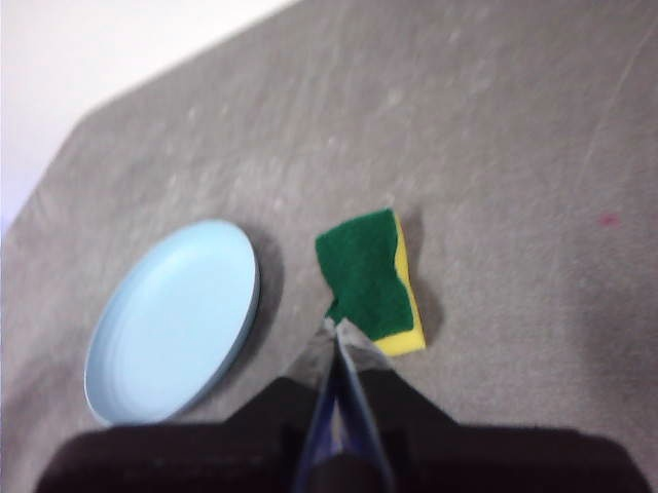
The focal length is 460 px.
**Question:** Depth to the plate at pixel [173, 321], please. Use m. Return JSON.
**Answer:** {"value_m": 0.436}

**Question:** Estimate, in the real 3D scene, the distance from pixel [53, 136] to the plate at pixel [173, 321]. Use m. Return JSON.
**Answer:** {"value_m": 0.757}

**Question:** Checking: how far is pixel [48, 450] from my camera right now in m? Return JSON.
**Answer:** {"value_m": 0.443}

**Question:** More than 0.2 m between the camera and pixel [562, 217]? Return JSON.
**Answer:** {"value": true}

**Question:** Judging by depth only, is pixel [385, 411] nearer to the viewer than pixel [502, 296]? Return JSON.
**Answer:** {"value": true}

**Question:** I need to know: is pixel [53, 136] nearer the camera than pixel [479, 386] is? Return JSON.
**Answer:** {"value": false}

